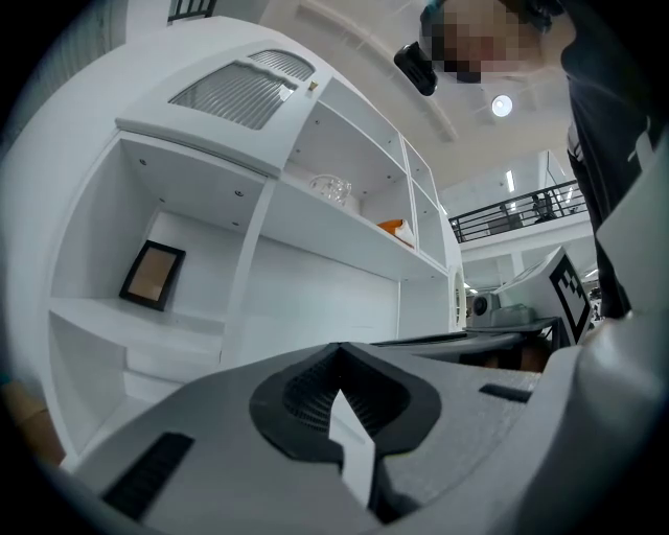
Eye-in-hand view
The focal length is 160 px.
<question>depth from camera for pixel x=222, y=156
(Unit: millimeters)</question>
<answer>164 millimeters</answer>
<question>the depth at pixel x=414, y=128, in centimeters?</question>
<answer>298.4 centimeters</answer>
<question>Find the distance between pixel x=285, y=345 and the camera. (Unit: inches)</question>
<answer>16.1 inches</answer>
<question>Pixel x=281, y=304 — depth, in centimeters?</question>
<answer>42.5 centimeters</answer>
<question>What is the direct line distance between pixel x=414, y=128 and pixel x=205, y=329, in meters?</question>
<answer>5.069 meters</answer>
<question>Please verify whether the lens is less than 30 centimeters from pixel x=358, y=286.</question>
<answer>no</answer>
